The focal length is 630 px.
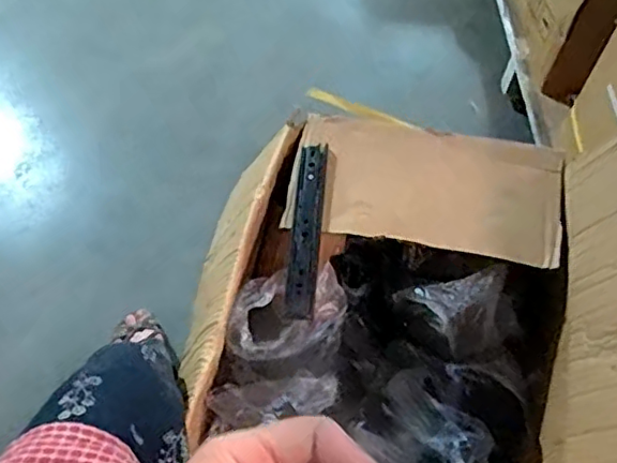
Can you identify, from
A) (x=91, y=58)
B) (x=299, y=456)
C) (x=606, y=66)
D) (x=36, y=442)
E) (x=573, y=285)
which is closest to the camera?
(x=299, y=456)

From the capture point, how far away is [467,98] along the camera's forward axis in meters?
1.599

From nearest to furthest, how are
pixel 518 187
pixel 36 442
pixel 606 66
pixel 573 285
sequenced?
pixel 36 442 < pixel 573 285 < pixel 518 187 < pixel 606 66

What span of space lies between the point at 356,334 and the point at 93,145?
821 millimetres

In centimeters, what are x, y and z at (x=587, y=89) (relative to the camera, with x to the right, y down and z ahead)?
(55.1, -28.0, 125.3)

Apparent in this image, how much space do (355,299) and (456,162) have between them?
21.1cm

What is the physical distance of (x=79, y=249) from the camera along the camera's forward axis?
124.8 centimetres

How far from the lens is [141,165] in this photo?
132.4cm

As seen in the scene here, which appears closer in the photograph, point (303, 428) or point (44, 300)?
point (303, 428)

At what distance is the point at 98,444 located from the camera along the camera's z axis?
0.497m

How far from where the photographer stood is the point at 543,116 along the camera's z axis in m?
1.347

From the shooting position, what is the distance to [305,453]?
291 mm

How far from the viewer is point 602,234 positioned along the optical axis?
68.1cm

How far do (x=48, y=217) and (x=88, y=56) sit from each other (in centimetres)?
46.5

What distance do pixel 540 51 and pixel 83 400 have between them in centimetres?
119.3

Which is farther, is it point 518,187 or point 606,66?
point 606,66

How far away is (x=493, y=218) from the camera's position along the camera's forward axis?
740 mm

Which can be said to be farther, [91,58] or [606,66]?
[91,58]

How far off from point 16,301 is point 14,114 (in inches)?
16.75

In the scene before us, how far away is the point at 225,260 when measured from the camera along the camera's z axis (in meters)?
0.741

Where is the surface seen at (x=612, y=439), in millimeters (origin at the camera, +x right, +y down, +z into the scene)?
(265, 182, 553)

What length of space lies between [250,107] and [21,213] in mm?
544

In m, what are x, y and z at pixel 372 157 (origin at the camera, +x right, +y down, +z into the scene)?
(0.079, -0.092, 0.786)
